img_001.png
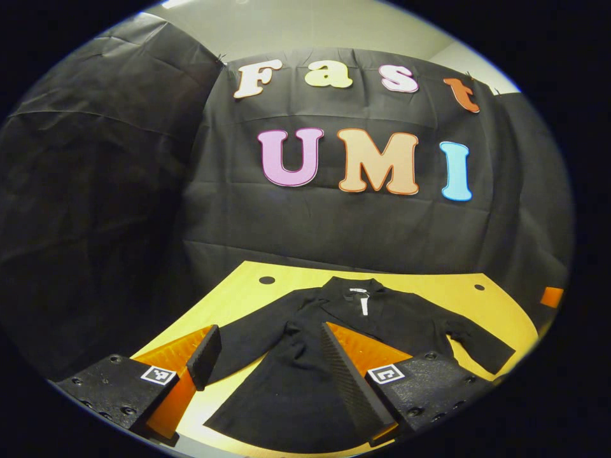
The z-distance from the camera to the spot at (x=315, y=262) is 0.87 metres.
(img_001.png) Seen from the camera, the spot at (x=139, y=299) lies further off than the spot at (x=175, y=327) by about 0.19 metres.
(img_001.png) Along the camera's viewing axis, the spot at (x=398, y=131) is 0.66 metres out.
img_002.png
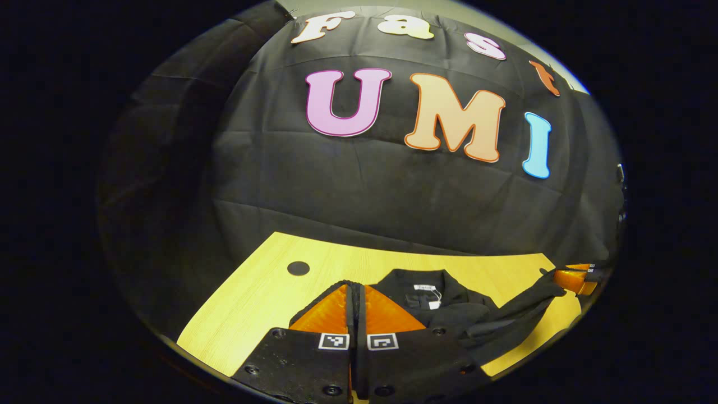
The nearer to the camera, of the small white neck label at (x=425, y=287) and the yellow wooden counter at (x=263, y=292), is the yellow wooden counter.
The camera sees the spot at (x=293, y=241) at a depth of 0.44 metres.
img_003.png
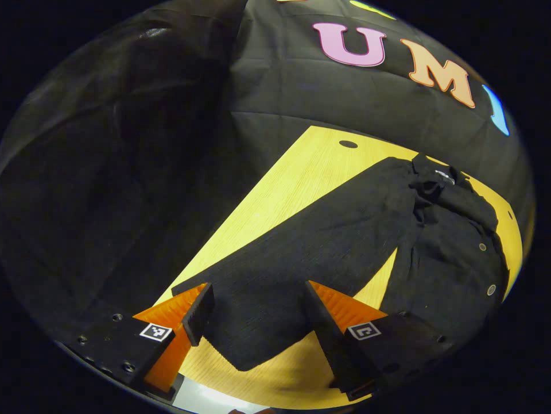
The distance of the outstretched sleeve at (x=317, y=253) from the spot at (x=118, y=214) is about 0.38 metres.
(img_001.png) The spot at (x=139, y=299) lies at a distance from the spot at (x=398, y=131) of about 1.24 metres.
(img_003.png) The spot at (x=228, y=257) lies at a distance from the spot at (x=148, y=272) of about 0.36 metres.
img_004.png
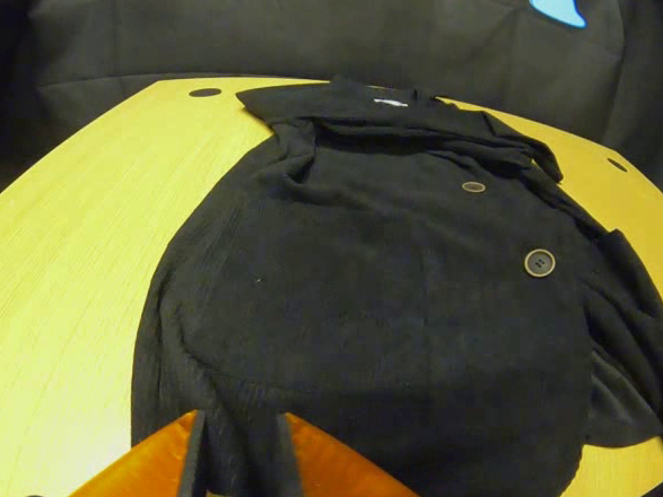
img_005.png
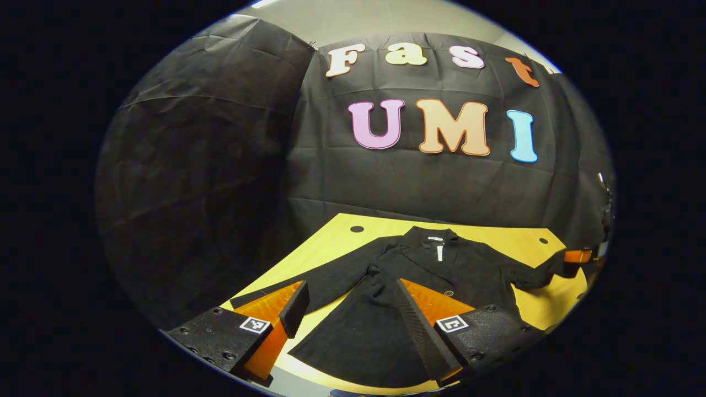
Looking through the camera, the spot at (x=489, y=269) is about 0.32 metres away.
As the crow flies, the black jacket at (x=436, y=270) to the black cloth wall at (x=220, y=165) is 0.75 metres.
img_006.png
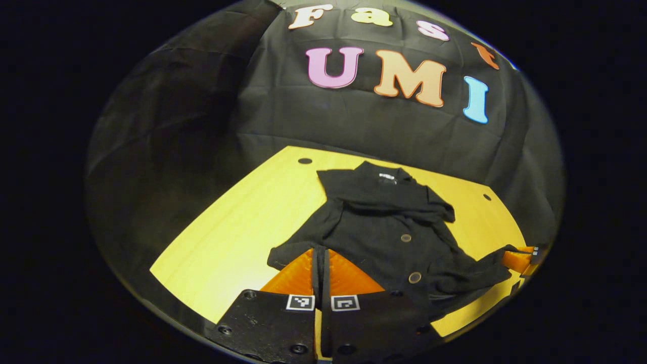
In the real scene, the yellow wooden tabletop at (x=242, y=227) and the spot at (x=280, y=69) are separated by 0.91 metres, point to point.
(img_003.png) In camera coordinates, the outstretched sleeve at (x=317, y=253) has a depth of 0.18 metres.
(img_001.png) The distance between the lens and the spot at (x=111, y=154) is 0.32 metres.
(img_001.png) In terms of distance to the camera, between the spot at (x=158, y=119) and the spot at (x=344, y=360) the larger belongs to the spot at (x=158, y=119).
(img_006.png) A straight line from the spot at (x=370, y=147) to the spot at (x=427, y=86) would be 0.47 metres long.
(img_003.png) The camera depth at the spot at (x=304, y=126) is 0.70 metres.
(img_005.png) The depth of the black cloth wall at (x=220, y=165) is 0.47 metres.
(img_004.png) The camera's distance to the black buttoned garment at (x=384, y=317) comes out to 0.18 metres.
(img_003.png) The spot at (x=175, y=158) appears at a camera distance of 0.45 metres.
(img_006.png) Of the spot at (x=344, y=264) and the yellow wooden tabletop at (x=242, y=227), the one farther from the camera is the yellow wooden tabletop at (x=242, y=227).
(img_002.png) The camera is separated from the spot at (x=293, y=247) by 0.41 metres.
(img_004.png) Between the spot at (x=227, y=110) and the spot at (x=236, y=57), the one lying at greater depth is the spot at (x=236, y=57).
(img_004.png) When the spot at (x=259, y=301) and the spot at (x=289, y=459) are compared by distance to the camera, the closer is the spot at (x=289, y=459).
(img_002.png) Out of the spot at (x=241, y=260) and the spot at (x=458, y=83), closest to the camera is the spot at (x=458, y=83).
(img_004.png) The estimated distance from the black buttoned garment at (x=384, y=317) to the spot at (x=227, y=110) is 0.37 metres.
